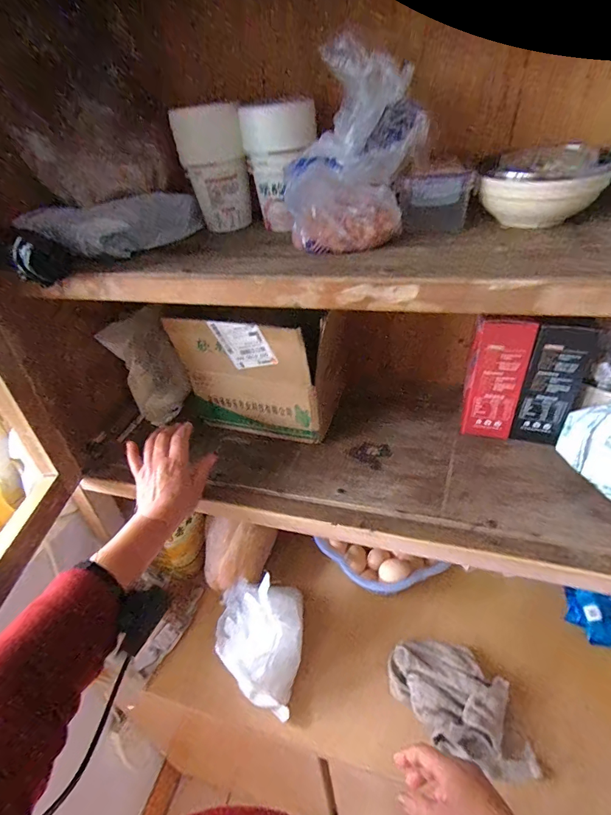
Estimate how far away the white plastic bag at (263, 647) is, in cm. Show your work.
Endpoints: (268, 572), (244, 696)
Real span ≈ 20.6 cm
Apparent span = √((268 − 244)² + (696 − 572)²) = 126 px
Focal length ≈ 390 px
Distance from the camera = focal length × real span ÷ apparent span = 390 × 20.6 ÷ 126 = 63.8 cm
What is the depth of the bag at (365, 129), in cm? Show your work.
Endpoints: (384, 51), (327, 253)
Real span ≈ 23.4 cm
Apparent span = √((384 − 327)² + (253 − 51)²) = 210 px
Distance from the camera = focal length × real span ÷ apparent span = 390 × 23.4 ÷ 210 = 43.5 cm
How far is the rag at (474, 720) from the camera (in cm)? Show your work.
Endpoints: (407, 641), (523, 783)
Real span ≈ 27.2 cm
Apparent span = √((523 − 407)² + (783 − 641)²) = 183 px
Distance from the camera = focal length × real span ÷ apparent span = 390 × 27.2 ÷ 183 = 58.0 cm
